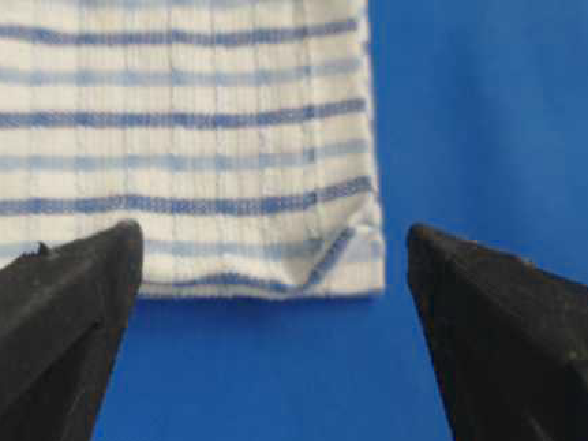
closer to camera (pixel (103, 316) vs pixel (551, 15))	Pixel (103, 316)
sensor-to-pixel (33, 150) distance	25cm
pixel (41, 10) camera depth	26cm
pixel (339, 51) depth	27cm
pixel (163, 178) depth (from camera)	25cm
